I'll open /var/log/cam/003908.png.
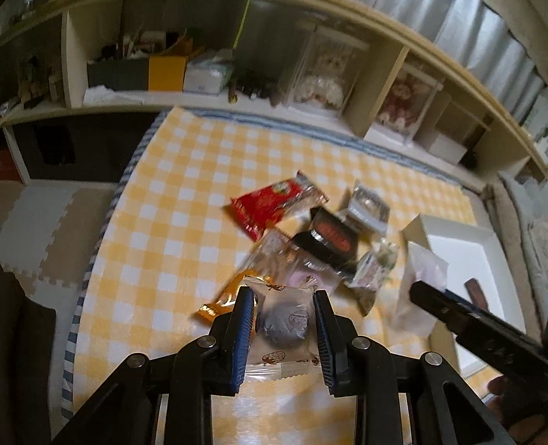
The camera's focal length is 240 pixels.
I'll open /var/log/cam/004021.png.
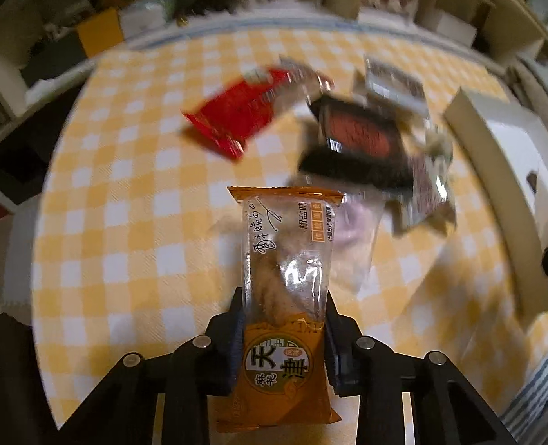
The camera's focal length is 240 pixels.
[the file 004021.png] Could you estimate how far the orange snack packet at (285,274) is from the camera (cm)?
approx. 10 cm
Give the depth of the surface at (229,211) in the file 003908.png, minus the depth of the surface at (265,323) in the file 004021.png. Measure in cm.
20 cm
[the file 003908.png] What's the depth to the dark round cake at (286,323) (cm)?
approx. 10 cm
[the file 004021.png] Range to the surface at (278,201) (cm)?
approx. 11 cm
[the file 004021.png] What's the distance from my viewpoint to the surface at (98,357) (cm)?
approx. 12 cm
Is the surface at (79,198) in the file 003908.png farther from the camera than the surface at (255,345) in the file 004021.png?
yes
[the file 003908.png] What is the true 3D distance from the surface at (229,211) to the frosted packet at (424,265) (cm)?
approx. 22 cm
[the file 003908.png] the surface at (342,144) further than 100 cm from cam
no
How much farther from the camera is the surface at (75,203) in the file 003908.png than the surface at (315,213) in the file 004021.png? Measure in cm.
39 cm
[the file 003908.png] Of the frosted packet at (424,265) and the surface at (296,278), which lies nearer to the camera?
the frosted packet at (424,265)
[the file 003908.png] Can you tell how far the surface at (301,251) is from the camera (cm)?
approx. 29 cm
